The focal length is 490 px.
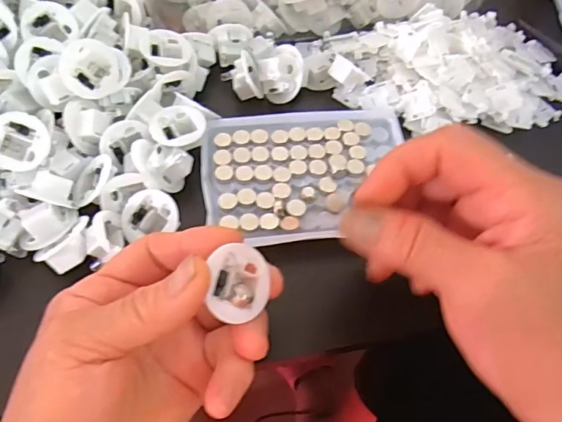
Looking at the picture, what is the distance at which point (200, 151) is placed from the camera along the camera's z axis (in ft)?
1.011

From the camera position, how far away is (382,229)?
0.205 metres

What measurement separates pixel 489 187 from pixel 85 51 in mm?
235

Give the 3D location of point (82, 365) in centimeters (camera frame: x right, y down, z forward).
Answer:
(-7.4, 5.8, 18.6)

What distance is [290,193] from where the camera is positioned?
0.293 m

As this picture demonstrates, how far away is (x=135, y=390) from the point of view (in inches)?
8.37

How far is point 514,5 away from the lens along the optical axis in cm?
44.5

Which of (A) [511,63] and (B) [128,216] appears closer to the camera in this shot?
(B) [128,216]

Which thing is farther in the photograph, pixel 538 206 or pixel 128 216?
pixel 128 216

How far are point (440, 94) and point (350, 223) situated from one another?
16.6cm

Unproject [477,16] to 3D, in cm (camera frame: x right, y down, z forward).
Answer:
(14.9, -14.7, 36.7)

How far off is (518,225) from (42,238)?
0.762 feet

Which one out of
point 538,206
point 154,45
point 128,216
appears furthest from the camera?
point 154,45

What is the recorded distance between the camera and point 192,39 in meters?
0.334

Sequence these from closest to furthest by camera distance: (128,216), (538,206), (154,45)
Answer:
(538,206), (128,216), (154,45)

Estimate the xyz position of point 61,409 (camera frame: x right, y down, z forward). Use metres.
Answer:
(-0.080, 0.073, 0.182)

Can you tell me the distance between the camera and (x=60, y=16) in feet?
1.023

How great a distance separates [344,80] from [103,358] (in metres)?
0.231

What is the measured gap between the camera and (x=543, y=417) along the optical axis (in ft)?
0.620

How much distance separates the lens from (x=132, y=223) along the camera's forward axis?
0.276 m

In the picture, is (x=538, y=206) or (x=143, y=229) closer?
(x=538, y=206)

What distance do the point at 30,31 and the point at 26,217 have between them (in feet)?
0.401

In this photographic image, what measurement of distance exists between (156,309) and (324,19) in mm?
263
